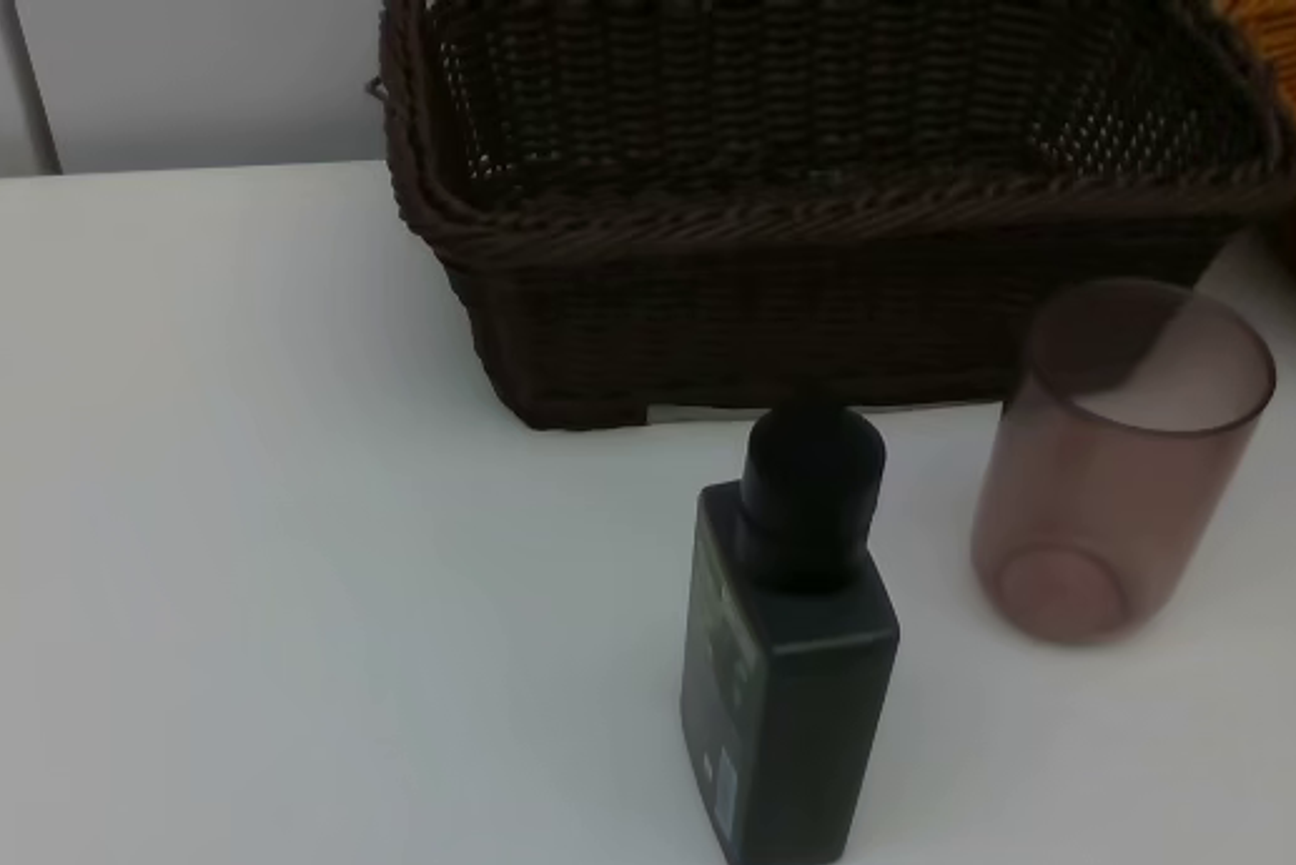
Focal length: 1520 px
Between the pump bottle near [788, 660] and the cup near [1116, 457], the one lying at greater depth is the cup.
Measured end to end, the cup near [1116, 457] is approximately eleven centimetres.
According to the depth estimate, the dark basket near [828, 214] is forty-six centimetres from the camera.
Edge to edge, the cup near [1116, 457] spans six centimetres.
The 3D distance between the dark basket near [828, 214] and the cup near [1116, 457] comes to eleven centimetres.
